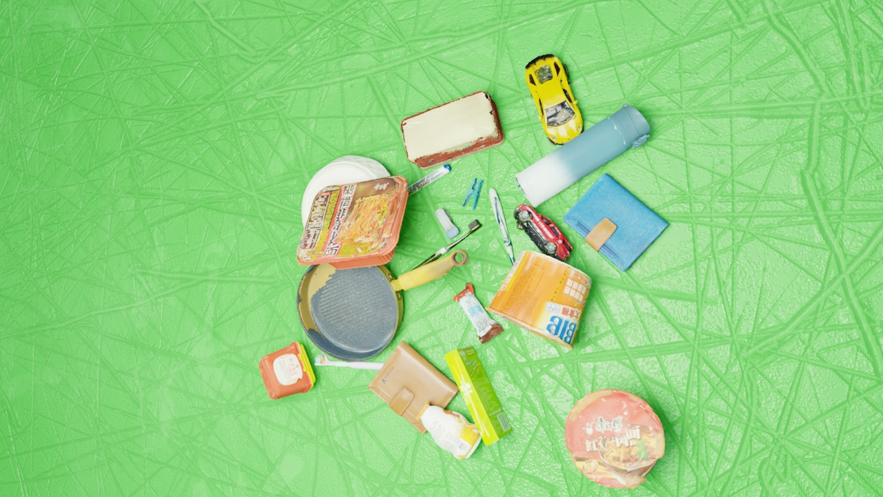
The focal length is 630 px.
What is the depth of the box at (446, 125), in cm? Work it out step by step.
Edges: (404, 146), (498, 114)
Physical size parallel to the image plane ≈ 17.3 cm
Apparent size = √((498 − 404)² + (146 − 114)²) = 99 px
Distance from the camera = focal length × physical size / apparent size = 630 × 17.3 / 99 = 110.1 cm
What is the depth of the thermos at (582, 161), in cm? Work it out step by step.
Edges: (524, 194), (644, 118)
Physical size parallel to the image plane ≈ 22.9 cm
Apparent size = √((644 − 524)² + (194 − 118)²) = 142 px
Distance from the camera = focal length × physical size / apparent size = 630 × 22.9 / 142 = 101.6 cm
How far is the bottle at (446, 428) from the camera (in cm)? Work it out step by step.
Edges: (421, 410), (476, 447)
Physical size parallel to the image plane ≈ 11.0 cm
Apparent size = √((476 − 421)² + (447 − 410)²) = 66 px
Distance from the camera = focal length × physical size / apparent size = 630 × 11.0 / 66 = 105.0 cm
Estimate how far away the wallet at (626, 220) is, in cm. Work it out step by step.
Edges: (584, 193), (647, 248)
Physical size parallel to the image plane ≈ 13.2 cm
Apparent size = √((647 − 584)² + (248 − 193)²) = 84 px
Distance from the camera = focal length × physical size / apparent size = 630 × 13.2 / 84 = 99.0 cm
